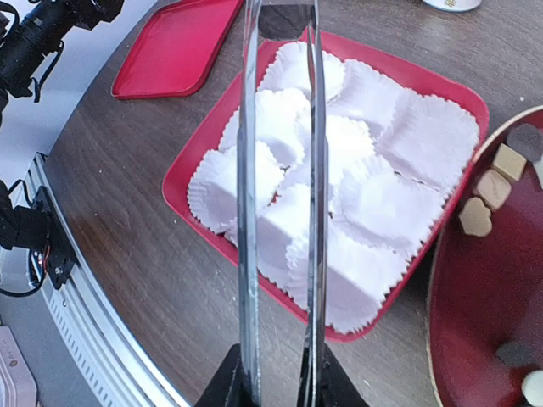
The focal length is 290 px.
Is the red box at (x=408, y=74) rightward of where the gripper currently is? yes
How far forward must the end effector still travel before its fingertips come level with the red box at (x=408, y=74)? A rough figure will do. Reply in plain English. The axial distance from the jaws to the red box at (x=408, y=74) is 14 centimetres.
